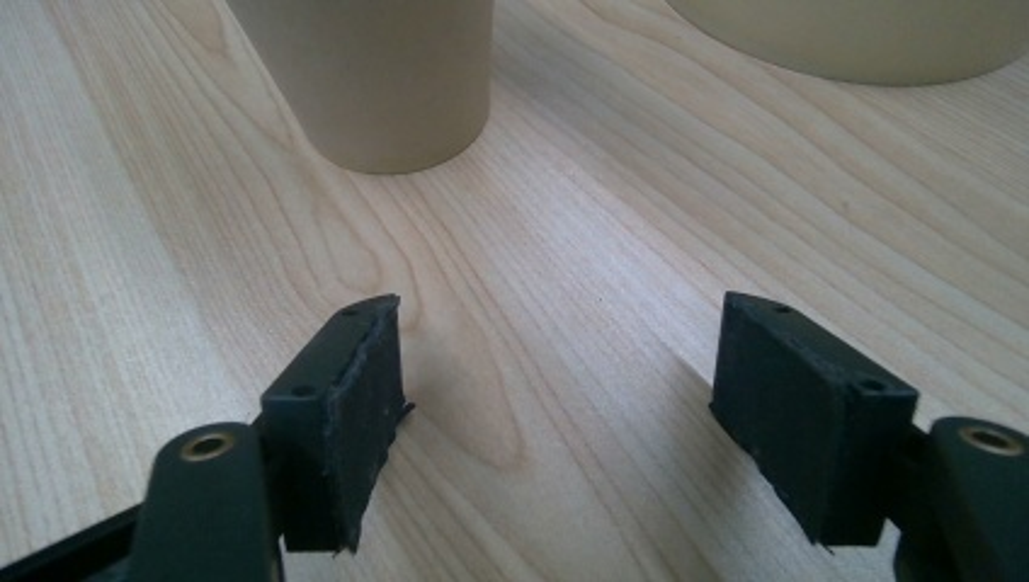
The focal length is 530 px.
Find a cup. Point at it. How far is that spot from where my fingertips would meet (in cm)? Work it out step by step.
Where the fingertips would meet: at (555, 321), depth ≈ 11.2 cm
Cup: at (377, 64), depth ≈ 10.8 cm
Ahead = object depth - fingertip depth = 10.8 - 11.2 = -0.4 cm
Right of the fingertips ≈ -3.7 cm
Down from the fingertips ≈ -5.3 cm
Distance = sqrt(ahead^2 + right^2 + down^2) = sqrt((-0.4)^2 + (-3.7)^2 + (-5.3)^2) = 6.5 cm
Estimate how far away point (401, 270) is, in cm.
12.2
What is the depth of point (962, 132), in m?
0.14
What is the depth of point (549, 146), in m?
0.14
